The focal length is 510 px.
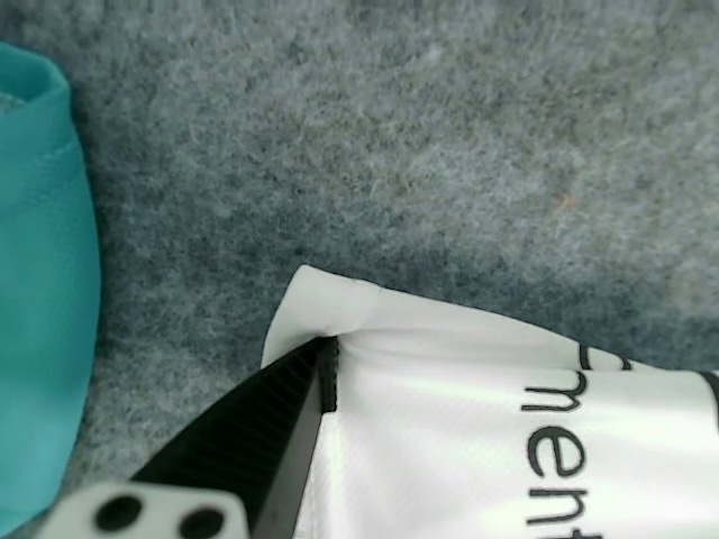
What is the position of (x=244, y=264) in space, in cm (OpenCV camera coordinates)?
(-2.6, -0.1, 11.5)

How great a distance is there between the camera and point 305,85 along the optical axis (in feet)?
0.347

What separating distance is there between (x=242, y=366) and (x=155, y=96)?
63 millimetres

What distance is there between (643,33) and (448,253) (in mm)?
59

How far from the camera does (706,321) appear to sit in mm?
117

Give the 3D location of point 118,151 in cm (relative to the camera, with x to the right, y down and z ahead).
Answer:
(-5.2, -2.6, 11.0)

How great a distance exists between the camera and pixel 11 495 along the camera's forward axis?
117 mm

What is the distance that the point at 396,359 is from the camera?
117mm

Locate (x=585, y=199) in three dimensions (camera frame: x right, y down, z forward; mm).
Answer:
(49, -15, 111)

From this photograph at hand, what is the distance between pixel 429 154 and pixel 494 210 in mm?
19

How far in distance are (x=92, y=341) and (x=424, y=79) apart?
93 millimetres

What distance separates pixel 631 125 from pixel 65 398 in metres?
0.137

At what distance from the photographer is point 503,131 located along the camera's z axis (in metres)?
0.107

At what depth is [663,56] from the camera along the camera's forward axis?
103mm

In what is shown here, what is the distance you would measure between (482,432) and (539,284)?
3.7cm

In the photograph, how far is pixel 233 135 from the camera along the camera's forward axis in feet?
0.356

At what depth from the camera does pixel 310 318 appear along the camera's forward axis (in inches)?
4.57

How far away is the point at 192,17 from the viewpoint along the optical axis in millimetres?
103
